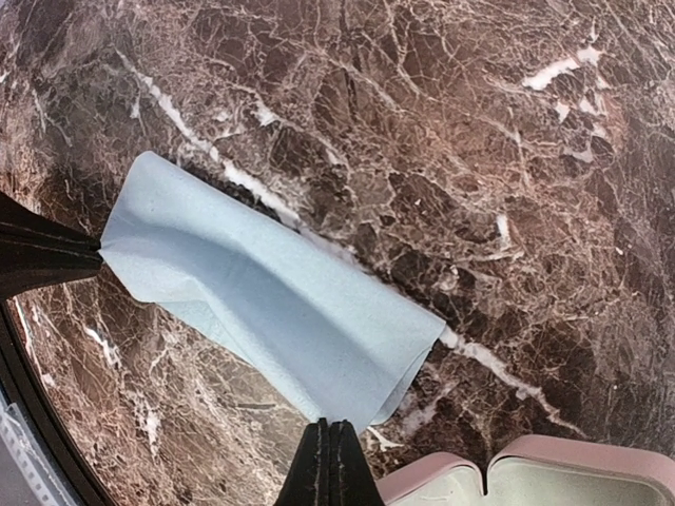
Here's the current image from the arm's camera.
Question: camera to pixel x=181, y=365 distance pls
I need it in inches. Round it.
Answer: 6 in

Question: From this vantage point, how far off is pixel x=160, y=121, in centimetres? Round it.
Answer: 14 cm

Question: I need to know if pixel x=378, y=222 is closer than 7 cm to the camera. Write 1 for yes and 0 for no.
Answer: 0

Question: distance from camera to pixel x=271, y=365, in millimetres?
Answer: 127 mm

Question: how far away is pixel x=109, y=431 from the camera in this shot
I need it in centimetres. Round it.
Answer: 16 cm

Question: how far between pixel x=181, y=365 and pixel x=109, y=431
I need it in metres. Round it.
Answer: 0.08 m

